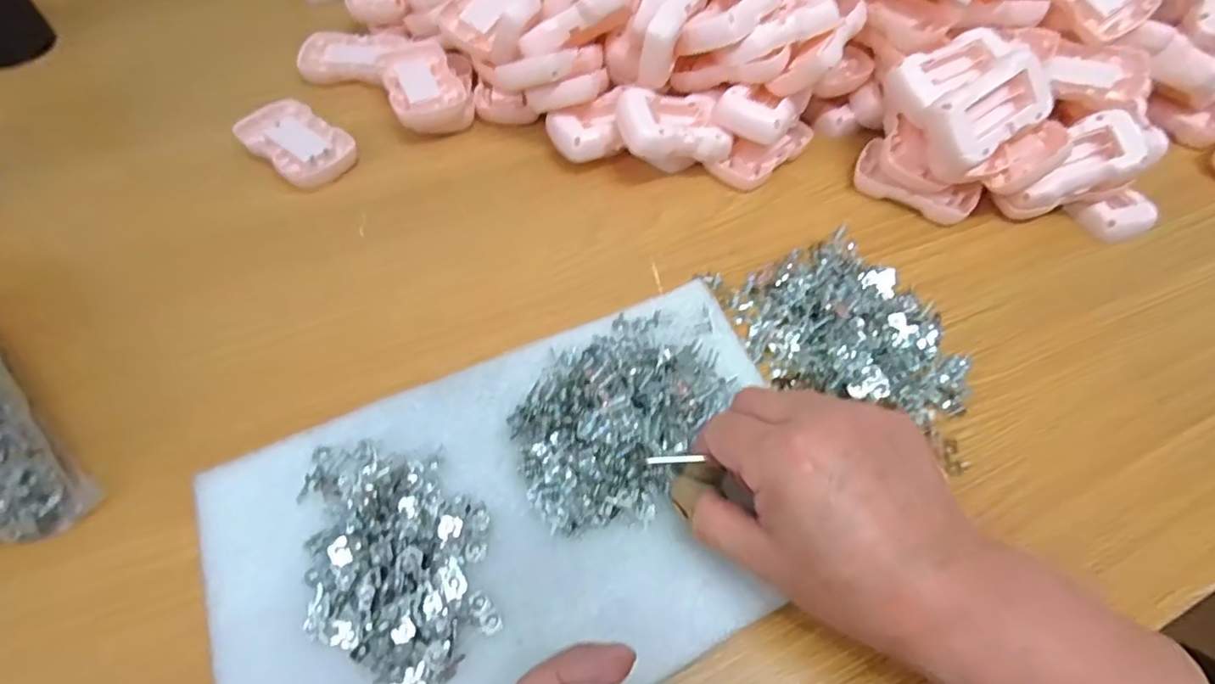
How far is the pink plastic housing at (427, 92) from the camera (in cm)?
47.7
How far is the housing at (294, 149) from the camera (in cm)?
44.7
